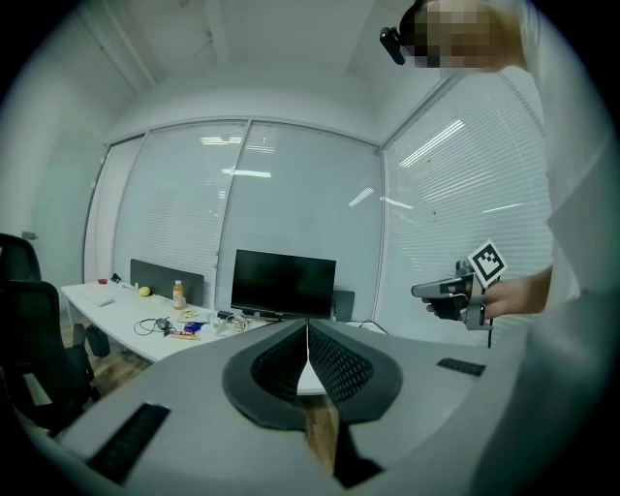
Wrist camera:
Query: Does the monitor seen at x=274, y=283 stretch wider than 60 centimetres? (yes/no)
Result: no
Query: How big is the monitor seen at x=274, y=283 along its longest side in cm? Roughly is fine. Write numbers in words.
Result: sixty centimetres
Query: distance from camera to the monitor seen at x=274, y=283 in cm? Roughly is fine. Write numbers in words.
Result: eighty-four centimetres
